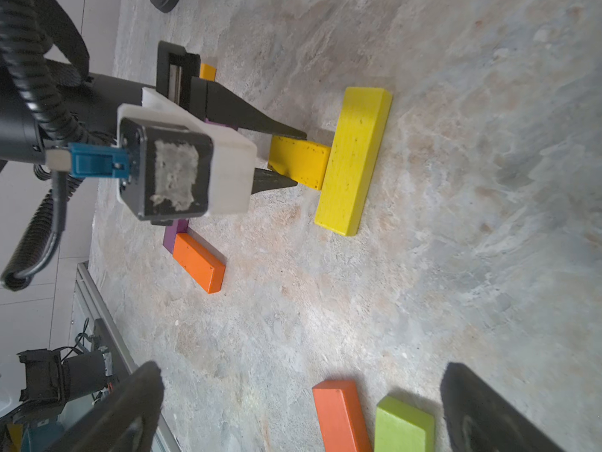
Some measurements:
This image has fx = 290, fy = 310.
The yellow block at (366,105) width? -> 31 millimeters
Can you tell how far the short orange block at (340,417) is from the camera? -> 192 millimeters
What's the distance between the short orange block at (340,417) and the lime green block at (406,426)? -> 46 millimeters
